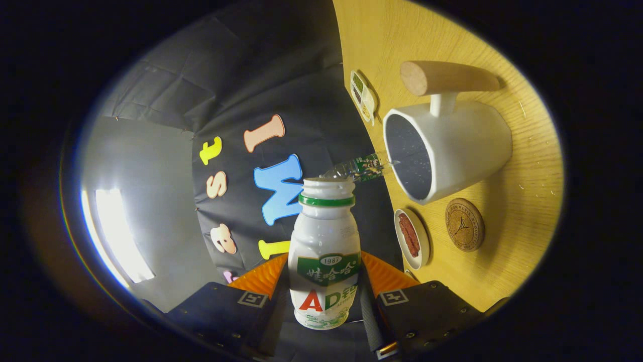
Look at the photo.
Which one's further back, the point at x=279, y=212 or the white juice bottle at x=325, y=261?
point at x=279, y=212
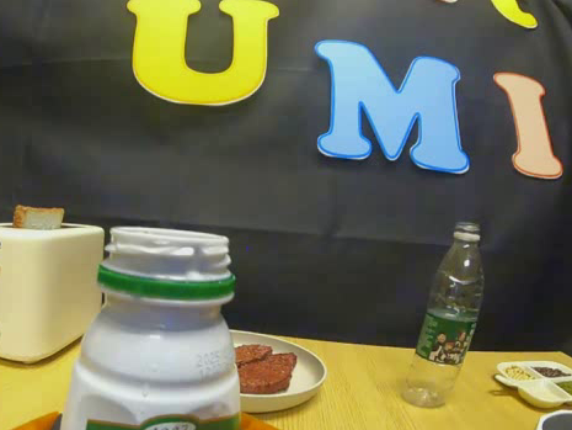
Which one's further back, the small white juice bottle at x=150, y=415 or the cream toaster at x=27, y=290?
cream toaster
